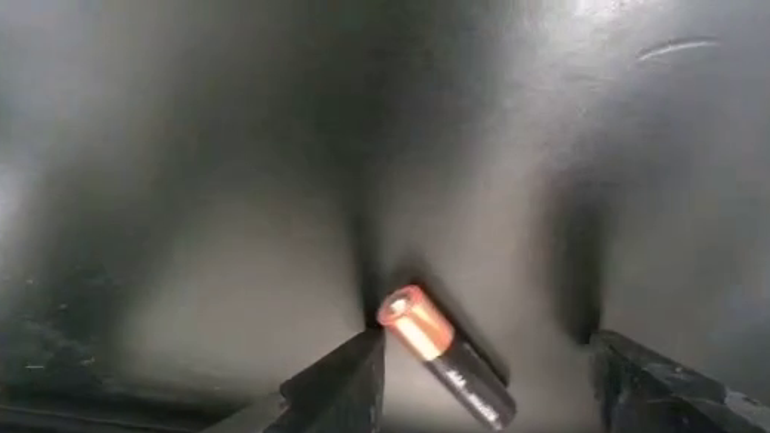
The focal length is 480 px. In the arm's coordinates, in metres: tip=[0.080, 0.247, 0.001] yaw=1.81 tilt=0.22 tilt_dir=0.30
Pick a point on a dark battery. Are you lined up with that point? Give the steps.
Dark battery: at (449, 364)
Where the gripper would land: (482, 350)
Error right in the picture ≈ -0.008 m
Error up in the picture ≈ 0.001 m
Picture right, in the arm's axes = (cos(yaw), sin(yaw)) = (cos(1.81), sin(1.81)) = (-0.237, 0.972)
Picture up, in the arm's axes = (-sin(yaw), cos(yaw)) = (-0.972, -0.237)
Move = error right × picture right + error up × picture up = -0.008 × (-0.237, 0.972) + 0.001 × (-0.972, -0.237) = (0.001, -0.008) m
Goal = tip + move = (0.080, 0.247) + (0.001, -0.008) = (0.081, 0.239) m
Length of the move = √(0.001² + (-0.008)²) = 0.008 m
Lined up (within 0.02 m)? 0.008 < 0.02, so yes
